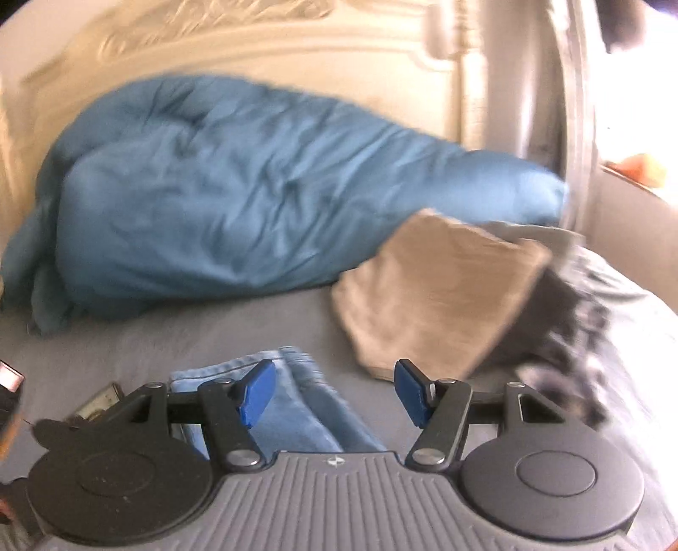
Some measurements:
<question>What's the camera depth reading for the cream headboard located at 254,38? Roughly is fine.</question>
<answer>71cm.</answer>
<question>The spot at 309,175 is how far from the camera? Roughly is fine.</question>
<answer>53cm.</answer>
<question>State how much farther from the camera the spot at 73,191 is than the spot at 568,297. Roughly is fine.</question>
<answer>7cm.</answer>
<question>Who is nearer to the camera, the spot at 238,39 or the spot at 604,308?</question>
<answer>The spot at 604,308.</answer>
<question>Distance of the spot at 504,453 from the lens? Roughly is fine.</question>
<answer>5cm.</answer>
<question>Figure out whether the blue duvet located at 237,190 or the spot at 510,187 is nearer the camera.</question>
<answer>The blue duvet located at 237,190.</answer>
